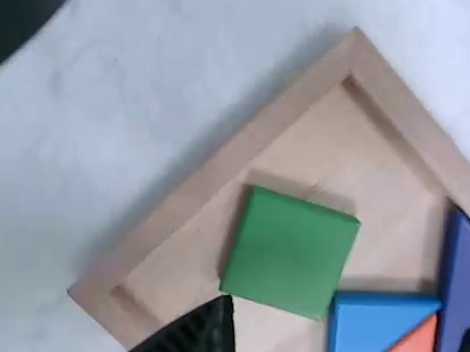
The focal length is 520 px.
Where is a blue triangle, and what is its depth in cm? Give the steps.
Pixel: (370, 328)
Edge pixels: (343, 292), (388, 350)
Size in pixels = √((388 − 343)² + (350 − 292)²) = 73 px
True size ≈ 2.6 cm
Depth = focal length × true size / size in pixels = 520 × 2.6 / 73 = 18.5 cm
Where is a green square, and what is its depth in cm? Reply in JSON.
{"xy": [289, 253], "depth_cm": 16.4}
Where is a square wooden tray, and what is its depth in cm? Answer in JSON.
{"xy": [222, 180], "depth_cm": 16.5}
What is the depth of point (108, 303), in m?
0.172
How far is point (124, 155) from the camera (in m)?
0.165
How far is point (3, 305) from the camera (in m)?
0.178
